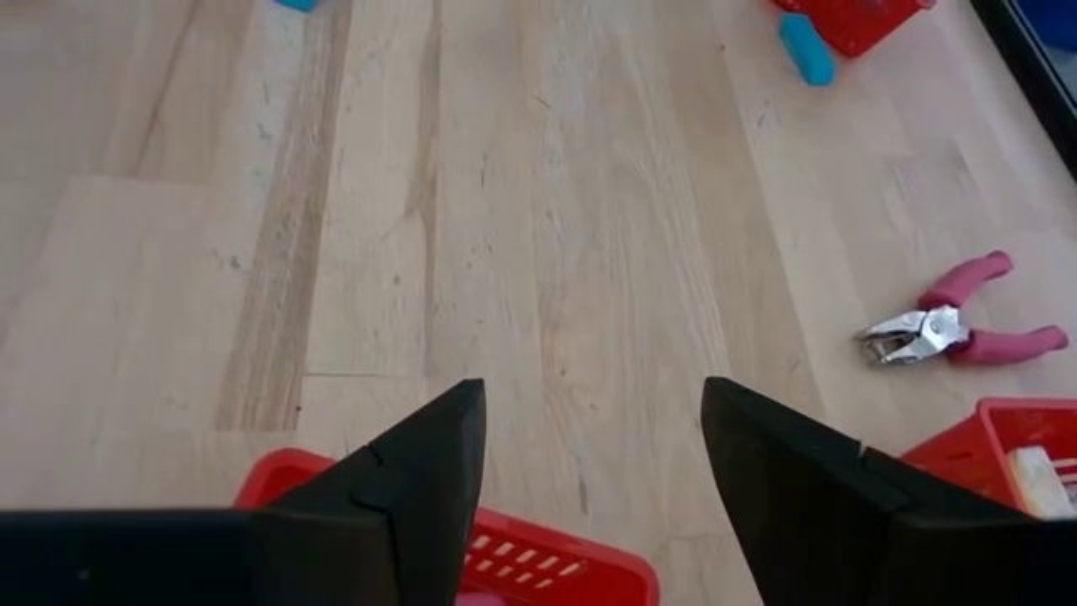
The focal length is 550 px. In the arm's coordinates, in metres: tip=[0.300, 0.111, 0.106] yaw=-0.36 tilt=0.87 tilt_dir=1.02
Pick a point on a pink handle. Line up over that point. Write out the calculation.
Pink handle: pixel (954, 287)
Spot straight below the gripper: (501, 489)
Error right in the picture ~ 0.248 m
Error up in the picture ~ 0.117 m
Picture right, in the arm's axes = (cos(yaw), sin(yaw)) = (cos(-0.36), sin(-0.36)) = (0.936, -0.352)
Picture up, in the arm's axes = (-sin(yaw), cos(yaw)) = (0.352, 0.936)
Move = error right * picture right + error up * picture up = 0.248 * (0.936, -0.352) + 0.117 * (0.352, 0.936) = (0.273, 0.022) m
Goal = tip + move = (0.300, 0.111) + (0.273, 0.022) = (0.573, 0.133) m
Distance to move = sqrt(0.273**2 + 0.022**2) = 0.274 m
Already lined up (within 0.02 m)? 0.274 >= 0.02, so no
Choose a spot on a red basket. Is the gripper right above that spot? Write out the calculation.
Red basket: pixel (532, 564)
Spot straight below the gripper: (501, 489)
Error right in the picture ~ 0.004 m
Error up in the picture ~ -0.027 m
Picture right, in the arm's axes = (cos(yaw), sin(yaw)) = (cos(-0.36), sin(-0.36)) = (0.936, -0.352)
Picture up, in the arm's axes = (-sin(yaw), cos(yaw)) = (0.352, 0.936)
Move = error right * picture right + error up * picture up = 0.004 * (0.936, -0.352) + (-0.027) * (0.352, 0.936) = (-0.006, -0.027) m
Goal = tip + move = (0.300, 0.111) + (-0.006, -0.027) = (0.294, 0.084) m
Distance to move = sqrt((-0.006)**2 + (-0.027)**2) = 0.028 m
Lined up (within 0.02 m)? 0.028 >= 0.02, so no
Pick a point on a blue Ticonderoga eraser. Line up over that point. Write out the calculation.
Blue Ticonderoga eraser: pixel (805, 47)
Spot straight below the gripper: (501, 489)
Error right in the picture ~ 0.200 m
Error up in the picture ~ 0.302 m
Picture right, in the arm's axes = (cos(yaw), sin(yaw)) = (cos(-0.36), sin(-0.36)) = (0.936, -0.352)
Picture up, in the arm's axes = (-sin(yaw), cos(yaw)) = (0.352, 0.936)
Move = error right * picture right + error up * picture up = 0.200 * (0.936, -0.352) + 0.302 * (0.352, 0.936) = (0.294, 0.212) m
Goal = tip + move = (0.300, 0.111) + (0.294, 0.212) = (0.594, 0.323) m
Distance to move = sqrt(0.294**2 + 0.212**2) = 0.362 m
Already lined up (within 0.02 m)? 0.362 >= 0.02, so no
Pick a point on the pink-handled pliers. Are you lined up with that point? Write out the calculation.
Pink-handled pliers: pixel (926, 334)
Spot straight below the gripper: (501, 489)
Error right in the picture ~ 0.218 m
Error up in the picture ~ 0.085 m
Picture right, in the arm's axes = (cos(yaw), sin(yaw)) = (cos(-0.36), sin(-0.36)) = (0.936, -0.352)
Picture up, in the arm's axes = (-sin(yaw), cos(yaw)) = (0.352, 0.936)
Move = error right * picture right + error up * picture up = 0.218 * (0.936, -0.352) + 0.085 * (0.352, 0.936) = (0.234, 0.003) m
Goal = tip + move = (0.300, 0.111) + (0.234, 0.003) = (0.534, 0.114) m
Distance to move = sqrt(0.234**2 + 0.003**2) = 0.234 m
Lined up (within 0.02 m)? 0.234 >= 0.02, so no
